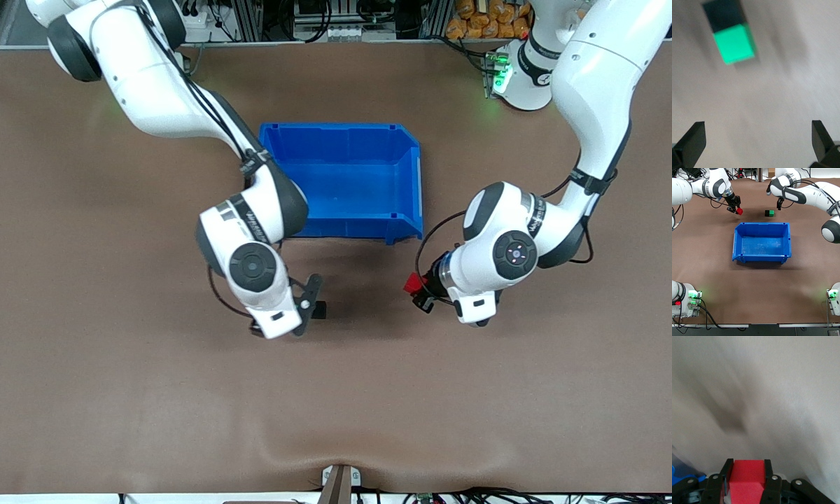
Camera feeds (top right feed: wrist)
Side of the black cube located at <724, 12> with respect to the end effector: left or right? Left, no doubt.
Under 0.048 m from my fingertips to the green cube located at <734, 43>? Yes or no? no
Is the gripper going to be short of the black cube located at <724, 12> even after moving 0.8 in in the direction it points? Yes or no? yes
